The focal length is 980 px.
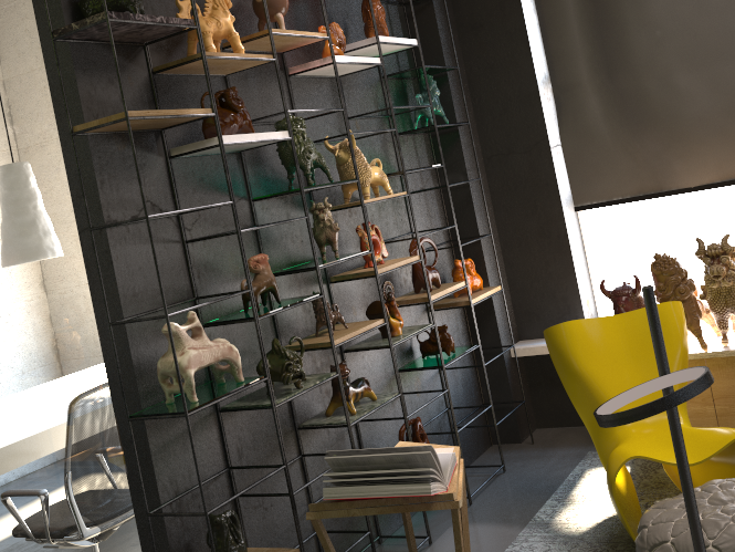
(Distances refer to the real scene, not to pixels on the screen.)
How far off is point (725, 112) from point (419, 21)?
1.82m

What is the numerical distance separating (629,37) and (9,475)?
13.6ft

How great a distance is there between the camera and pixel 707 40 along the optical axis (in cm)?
542

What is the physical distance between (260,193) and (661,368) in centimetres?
285

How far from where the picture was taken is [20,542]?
3.03m

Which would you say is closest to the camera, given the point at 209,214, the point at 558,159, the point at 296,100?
the point at 209,214

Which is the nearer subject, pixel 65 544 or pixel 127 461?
pixel 65 544

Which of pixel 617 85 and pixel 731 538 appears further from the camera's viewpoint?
pixel 617 85

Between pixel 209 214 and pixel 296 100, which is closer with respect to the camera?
pixel 209 214

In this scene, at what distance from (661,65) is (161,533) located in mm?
3767

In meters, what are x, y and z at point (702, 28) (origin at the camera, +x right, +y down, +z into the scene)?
(1.85, -1.37, 5.42)

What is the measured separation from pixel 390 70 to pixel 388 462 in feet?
9.04

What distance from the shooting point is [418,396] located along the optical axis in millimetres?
5338

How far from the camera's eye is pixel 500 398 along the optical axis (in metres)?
6.04

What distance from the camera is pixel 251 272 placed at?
4.01 m

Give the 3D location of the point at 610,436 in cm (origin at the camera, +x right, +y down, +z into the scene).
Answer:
(109, 71, 452)

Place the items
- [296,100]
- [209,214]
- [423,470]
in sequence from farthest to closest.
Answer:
[296,100] > [209,214] > [423,470]

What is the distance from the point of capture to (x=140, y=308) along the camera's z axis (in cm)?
353

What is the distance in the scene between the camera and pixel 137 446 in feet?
11.5

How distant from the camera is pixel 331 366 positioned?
430 cm

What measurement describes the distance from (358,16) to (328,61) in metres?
0.95

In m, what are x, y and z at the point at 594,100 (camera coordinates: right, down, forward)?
(1.33, -1.03, 5.76)

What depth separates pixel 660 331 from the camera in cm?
164
